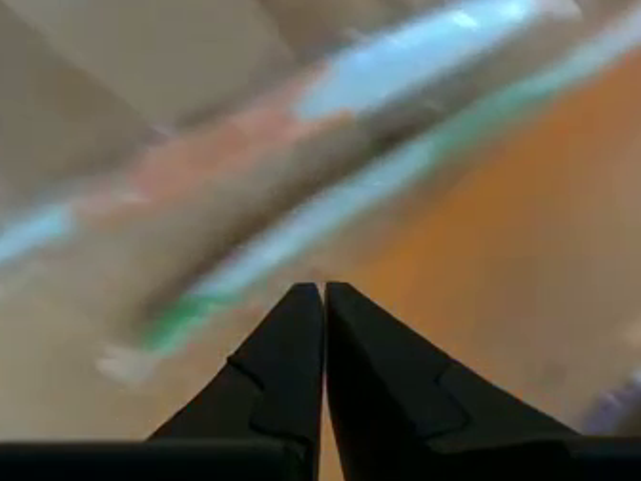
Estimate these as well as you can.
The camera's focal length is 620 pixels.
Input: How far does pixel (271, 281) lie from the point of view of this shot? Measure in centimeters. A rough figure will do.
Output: It's about 16 centimeters away.
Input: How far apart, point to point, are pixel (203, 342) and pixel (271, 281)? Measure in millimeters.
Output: Roughly 25 millimeters in a straight line.
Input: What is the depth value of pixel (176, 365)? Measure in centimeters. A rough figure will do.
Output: About 16 centimeters from the camera.
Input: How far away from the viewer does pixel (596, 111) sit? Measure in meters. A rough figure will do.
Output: About 0.16 meters from the camera.
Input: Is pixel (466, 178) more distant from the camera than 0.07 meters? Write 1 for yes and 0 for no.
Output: 1
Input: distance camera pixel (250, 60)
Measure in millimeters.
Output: I'd estimate 123 millimeters.
